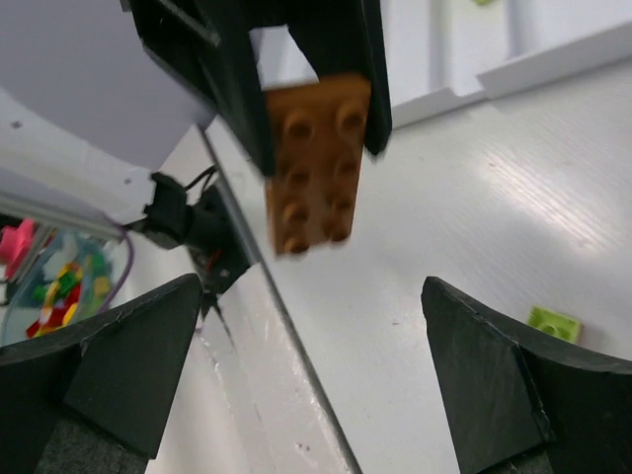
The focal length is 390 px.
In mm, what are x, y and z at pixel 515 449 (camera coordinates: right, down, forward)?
(38, 42, 76)

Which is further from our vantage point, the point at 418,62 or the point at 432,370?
the point at 418,62

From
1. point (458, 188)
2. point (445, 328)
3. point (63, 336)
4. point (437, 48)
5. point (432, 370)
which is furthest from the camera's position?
point (437, 48)

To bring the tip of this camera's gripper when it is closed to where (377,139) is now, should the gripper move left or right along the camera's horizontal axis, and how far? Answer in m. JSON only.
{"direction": "right", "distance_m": 0.022}

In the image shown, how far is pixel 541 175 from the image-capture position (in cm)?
33.4

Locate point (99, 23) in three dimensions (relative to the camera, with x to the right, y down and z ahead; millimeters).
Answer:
(-354, -334, 605)

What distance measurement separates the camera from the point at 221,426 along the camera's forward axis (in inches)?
19.73

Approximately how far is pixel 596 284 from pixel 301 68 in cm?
49.7

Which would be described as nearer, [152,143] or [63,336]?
[63,336]

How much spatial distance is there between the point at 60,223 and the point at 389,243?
64.5 centimetres

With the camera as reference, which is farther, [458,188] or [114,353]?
[458,188]

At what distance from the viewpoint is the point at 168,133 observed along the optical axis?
77.6cm

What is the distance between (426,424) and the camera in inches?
13.23

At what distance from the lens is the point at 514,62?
0.335 meters

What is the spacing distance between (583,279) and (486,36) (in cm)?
27.1

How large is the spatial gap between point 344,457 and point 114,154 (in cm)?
68.7

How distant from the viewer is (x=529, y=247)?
324mm

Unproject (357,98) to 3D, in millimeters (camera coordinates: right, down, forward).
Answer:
(10, -39, 109)

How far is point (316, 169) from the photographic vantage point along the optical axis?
0.120 metres

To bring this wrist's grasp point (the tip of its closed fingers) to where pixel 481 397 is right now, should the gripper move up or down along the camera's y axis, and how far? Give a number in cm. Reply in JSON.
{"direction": "down", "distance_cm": 2.0}

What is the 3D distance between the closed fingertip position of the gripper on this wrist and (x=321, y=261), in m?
0.318

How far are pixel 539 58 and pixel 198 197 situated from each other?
53.8 centimetres

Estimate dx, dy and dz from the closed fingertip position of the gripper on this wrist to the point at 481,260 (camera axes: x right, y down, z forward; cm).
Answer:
(14.7, 0.4, 19.8)

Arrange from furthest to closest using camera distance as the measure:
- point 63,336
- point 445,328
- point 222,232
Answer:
point 222,232
point 445,328
point 63,336

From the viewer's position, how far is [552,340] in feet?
0.278

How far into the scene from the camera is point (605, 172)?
30.4cm

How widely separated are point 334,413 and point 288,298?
14.5 cm
